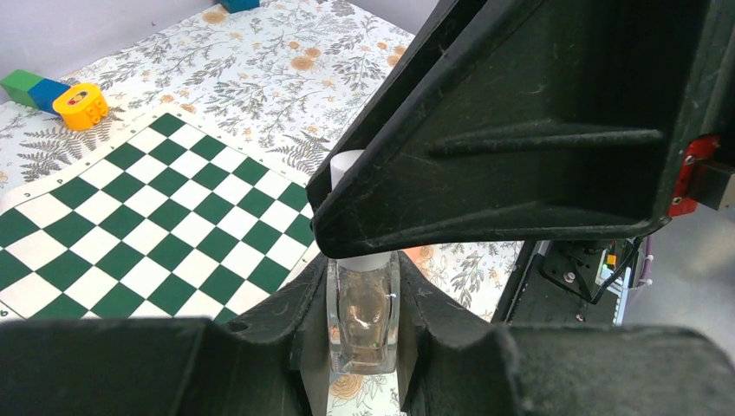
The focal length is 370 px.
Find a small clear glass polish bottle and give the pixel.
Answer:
(362,321)

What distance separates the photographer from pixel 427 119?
0.08 metres

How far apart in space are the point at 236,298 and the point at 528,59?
0.40 metres

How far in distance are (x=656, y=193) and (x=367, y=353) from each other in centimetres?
8.0

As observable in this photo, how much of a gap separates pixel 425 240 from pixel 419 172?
1.8 cm

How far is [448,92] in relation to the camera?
0.08 m

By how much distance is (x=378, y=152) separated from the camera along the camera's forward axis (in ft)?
0.27

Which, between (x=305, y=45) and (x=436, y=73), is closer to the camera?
(x=436, y=73)

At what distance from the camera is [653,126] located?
7.8cm

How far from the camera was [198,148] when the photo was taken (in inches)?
20.47

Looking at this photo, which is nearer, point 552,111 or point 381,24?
point 552,111

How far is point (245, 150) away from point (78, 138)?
21.9cm

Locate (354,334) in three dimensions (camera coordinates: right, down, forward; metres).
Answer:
(-0.004, 0.034, 0.103)

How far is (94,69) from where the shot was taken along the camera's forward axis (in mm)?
572

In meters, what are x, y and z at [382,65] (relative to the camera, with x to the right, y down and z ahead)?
(0.025, -0.276, 0.701)

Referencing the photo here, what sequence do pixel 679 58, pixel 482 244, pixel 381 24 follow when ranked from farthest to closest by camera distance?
pixel 381 24 > pixel 482 244 > pixel 679 58

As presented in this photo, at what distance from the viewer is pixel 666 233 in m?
0.58

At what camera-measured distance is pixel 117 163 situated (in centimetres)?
48.4
